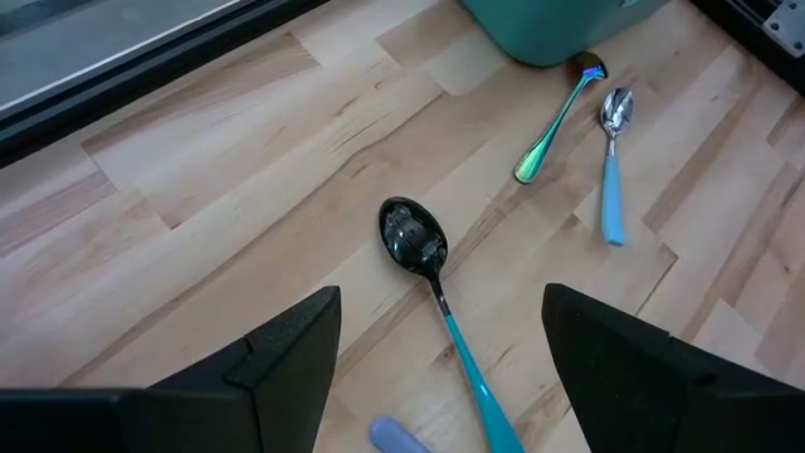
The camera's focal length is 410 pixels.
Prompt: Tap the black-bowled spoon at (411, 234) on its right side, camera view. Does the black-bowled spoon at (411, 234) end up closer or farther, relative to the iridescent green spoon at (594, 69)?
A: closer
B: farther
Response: B

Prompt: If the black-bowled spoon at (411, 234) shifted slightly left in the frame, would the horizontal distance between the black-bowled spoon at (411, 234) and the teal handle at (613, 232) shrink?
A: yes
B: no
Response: B

